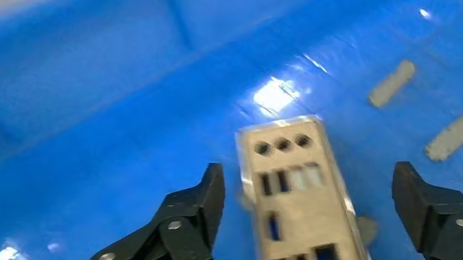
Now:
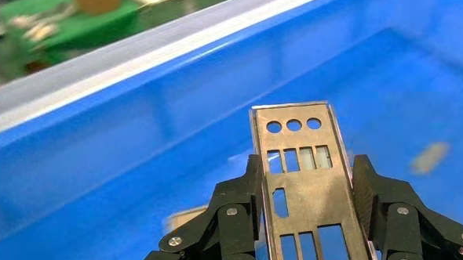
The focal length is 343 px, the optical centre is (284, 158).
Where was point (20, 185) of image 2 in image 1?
[9, 105]
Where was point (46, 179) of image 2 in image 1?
[41, 100]
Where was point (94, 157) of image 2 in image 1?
[97, 73]
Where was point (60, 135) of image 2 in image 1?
[47, 38]
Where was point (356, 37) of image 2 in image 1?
out of view
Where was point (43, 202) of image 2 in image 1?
[43, 130]
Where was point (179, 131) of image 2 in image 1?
[199, 47]
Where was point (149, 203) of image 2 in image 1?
[166, 130]
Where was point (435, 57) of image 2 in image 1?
out of view
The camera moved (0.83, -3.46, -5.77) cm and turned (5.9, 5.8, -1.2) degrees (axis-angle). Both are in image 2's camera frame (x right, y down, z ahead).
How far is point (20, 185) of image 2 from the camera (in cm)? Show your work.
In image 1: (9, 105)
Lens distortion: small
Corrected for the turn = (9, 105) rotated by (-5.9, -5.8, 1.2) degrees = (-48, 131)
Disparity in x = -48 − 20 = -68 px
Pixels from centre = -48 − 284 = -332 px
Depth = (focal length × move right − pixels from centre × move ahead) ÷ disparity = (343 × 0.83 − (-332) × (-5.77)) ÷ (-68) = (284.69 − 1915.64) ÷ (-68) = -1630.95 ÷ (-68) = 24.0 cm
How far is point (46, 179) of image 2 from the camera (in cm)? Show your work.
In image 1: (41, 100)
Lens distortion: small
Corrected for the turn = (41, 100) rotated by (-5.9, -5.8, 1.2) degrees = (-10, 127)
Disparity in x = -10 − 46 = -56 px
Pixels from centre = -10 − 284 = -294 px
Depth = (focal length × move right − pixels from centre × move ahead) ÷ disparity = (343 × 0.83 − (-294) × (-5.77)) ÷ (-56) = (284.69 − 1696.38) ÷ (-56) = -1411.69 ÷ (-56) = 25.2 cm
